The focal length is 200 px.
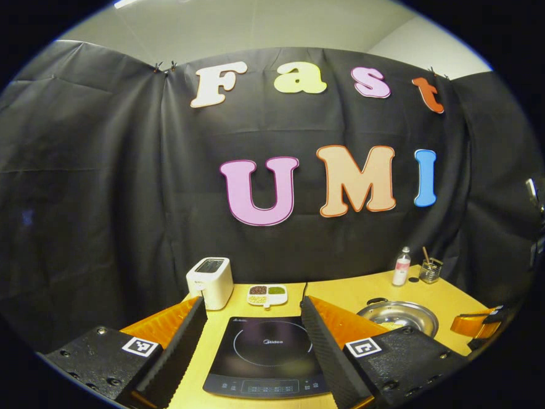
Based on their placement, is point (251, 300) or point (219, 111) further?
point (219, 111)

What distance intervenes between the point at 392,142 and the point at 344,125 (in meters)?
0.226

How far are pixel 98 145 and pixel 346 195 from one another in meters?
0.964

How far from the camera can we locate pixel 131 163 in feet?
2.019

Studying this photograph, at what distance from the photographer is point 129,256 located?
1.832 ft

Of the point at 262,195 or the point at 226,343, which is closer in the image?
the point at 226,343

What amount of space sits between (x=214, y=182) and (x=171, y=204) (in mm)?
218

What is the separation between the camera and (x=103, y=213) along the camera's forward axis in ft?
1.548

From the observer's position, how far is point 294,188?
744 millimetres

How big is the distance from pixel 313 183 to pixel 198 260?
59.5 cm

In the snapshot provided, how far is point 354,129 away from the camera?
2.322 feet

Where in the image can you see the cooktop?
[267, 354]

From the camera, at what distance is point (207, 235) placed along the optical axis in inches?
30.06

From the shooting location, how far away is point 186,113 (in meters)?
0.730

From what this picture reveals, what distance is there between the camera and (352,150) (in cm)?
71.9

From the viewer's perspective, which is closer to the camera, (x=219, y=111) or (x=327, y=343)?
(x=327, y=343)

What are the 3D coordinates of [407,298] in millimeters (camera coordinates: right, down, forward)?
(513, 381, 520)

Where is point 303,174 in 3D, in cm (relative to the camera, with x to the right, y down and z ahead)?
(11.7, -13.1, 73.7)
